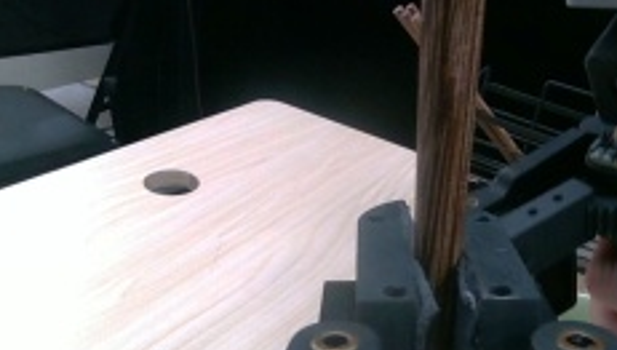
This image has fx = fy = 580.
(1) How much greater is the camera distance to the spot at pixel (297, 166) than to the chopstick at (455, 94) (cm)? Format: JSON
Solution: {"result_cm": 53.3}
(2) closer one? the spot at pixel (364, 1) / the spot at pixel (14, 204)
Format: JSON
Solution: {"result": "spot at pixel (14, 204)"}
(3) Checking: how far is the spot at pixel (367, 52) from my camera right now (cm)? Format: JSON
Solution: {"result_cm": 127.9}
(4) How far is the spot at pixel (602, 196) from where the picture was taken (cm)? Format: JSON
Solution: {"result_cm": 17.6}
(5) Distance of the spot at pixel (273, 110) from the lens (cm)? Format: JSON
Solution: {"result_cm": 74.3}
